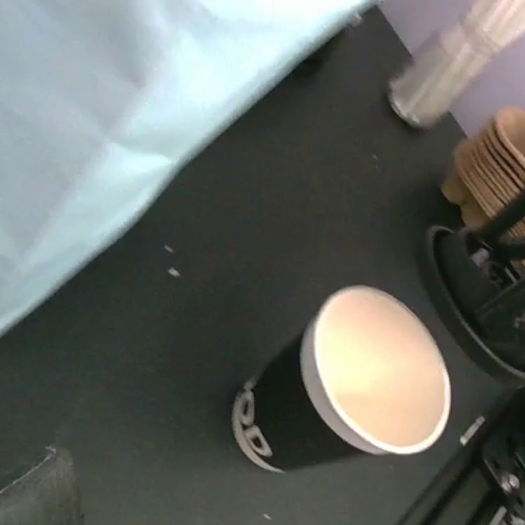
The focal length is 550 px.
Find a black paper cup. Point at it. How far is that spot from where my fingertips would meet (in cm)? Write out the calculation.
Where the fingertips would meet: pixel (331, 489), depth ≈ 9.6 cm
Black paper cup: pixel (361, 385), depth ≈ 30.1 cm
Forward = object depth - fingertip depth = 30.1 - 9.6 = 20.5 cm
Right of the fingertips ≈ 1.8 cm
Down from the fingertips ≈ 1.4 cm
Straight-line distance = sqrt(forward^2 + right^2 + down^2) = sqrt(20.5^2 + 1.8^2 + 1.4^2) = 20.6 cm
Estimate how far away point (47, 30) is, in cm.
9.9
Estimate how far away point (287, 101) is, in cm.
51.8
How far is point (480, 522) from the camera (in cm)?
42.9
